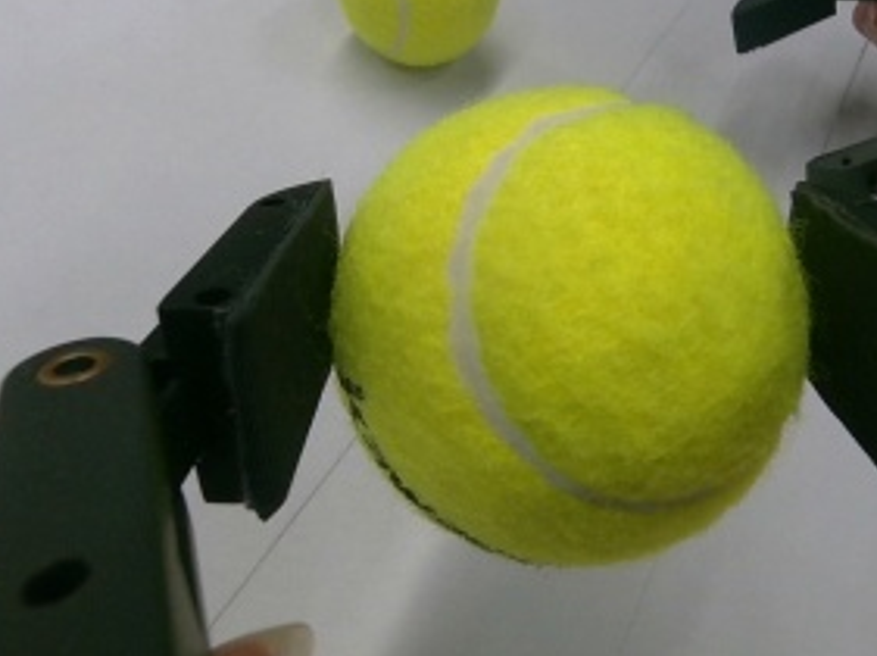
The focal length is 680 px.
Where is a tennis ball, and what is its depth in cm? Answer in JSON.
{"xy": [569, 313], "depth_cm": 7.9}
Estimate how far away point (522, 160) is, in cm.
8.5
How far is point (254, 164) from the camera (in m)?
0.25
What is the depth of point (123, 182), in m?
0.23
